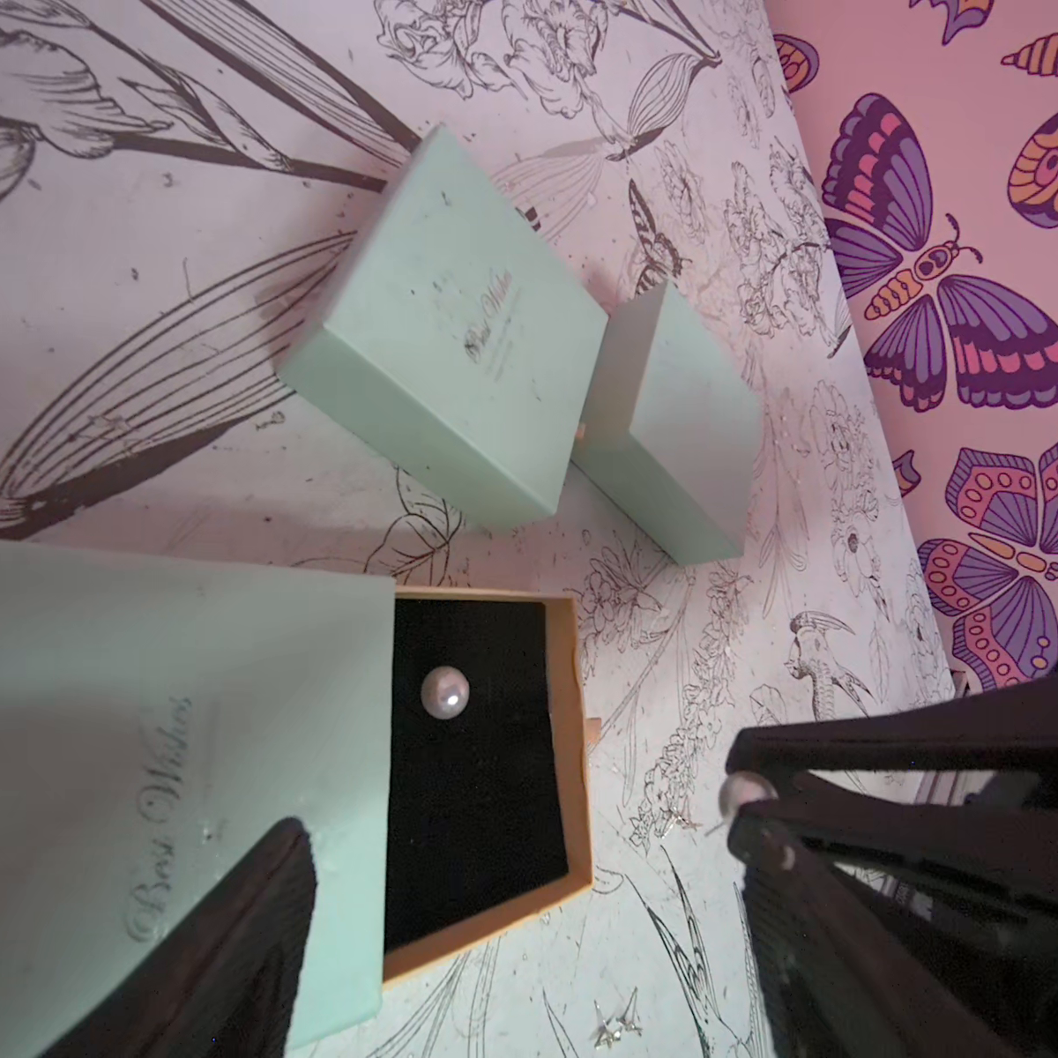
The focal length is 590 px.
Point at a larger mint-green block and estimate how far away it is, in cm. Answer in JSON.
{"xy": [448, 354], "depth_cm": 17.9}
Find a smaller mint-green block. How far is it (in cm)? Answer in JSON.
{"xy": [671, 420], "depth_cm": 25.6}
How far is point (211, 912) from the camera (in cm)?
7.4
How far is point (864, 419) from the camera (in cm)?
55.3
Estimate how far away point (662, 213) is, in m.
0.36
